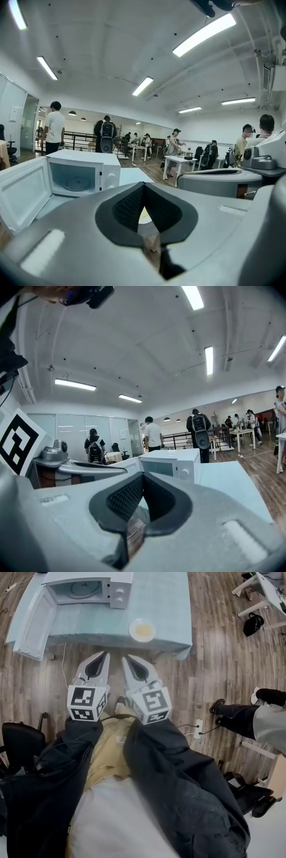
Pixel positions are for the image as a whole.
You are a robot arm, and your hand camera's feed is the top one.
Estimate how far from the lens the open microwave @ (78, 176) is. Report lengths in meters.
0.536 meters
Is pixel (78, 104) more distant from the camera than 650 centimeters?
no
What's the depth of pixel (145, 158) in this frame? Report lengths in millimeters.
4447 millimeters
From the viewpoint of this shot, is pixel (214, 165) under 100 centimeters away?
no
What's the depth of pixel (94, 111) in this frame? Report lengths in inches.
134.4 inches
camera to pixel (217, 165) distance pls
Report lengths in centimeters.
304.1 centimeters
